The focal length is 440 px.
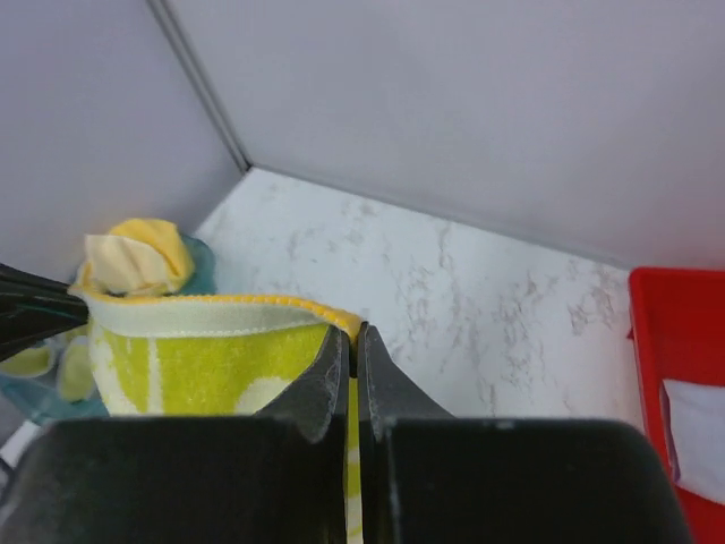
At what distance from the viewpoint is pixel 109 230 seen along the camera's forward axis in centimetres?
82.8

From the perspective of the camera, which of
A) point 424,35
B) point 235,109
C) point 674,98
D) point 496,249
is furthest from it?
point 235,109

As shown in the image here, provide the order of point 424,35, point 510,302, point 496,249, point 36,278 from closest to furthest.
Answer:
point 36,278
point 424,35
point 510,302
point 496,249

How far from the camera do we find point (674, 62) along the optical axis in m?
0.445

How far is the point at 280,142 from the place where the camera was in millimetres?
909

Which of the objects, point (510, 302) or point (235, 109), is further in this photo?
point (235, 109)

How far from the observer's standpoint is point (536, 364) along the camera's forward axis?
61.7 cm

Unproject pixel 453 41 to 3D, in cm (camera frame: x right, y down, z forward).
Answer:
(11.6, -28.8, 54.7)

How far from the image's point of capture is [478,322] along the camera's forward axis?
2.206ft

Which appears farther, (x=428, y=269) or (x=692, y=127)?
(x=428, y=269)

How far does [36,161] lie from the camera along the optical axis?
692mm

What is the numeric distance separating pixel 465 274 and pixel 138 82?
667 mm

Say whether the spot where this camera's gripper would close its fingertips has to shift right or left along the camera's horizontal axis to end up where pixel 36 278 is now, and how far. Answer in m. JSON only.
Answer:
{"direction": "left", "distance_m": 0.178}

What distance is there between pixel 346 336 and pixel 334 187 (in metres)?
0.806

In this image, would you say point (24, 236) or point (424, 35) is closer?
point (424, 35)

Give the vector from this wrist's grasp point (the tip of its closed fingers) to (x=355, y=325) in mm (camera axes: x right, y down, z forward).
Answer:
(0, -4, -10)

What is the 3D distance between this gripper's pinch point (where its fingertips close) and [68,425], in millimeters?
117

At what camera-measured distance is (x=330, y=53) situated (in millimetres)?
664

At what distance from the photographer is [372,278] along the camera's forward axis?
2.500 ft

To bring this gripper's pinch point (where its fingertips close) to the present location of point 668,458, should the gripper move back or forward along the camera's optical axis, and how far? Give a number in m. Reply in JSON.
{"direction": "forward", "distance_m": 0.327}

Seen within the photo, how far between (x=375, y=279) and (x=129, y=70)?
1.844 ft

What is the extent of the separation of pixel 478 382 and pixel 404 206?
14.39 inches

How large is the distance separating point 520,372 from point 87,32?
33.01 inches

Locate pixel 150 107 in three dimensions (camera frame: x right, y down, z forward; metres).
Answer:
(-0.392, -0.309, 0.818)

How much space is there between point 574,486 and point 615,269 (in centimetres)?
74.7

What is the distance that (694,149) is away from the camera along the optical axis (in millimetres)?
499

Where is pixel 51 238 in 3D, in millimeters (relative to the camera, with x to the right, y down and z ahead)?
(-526, -59, 747)
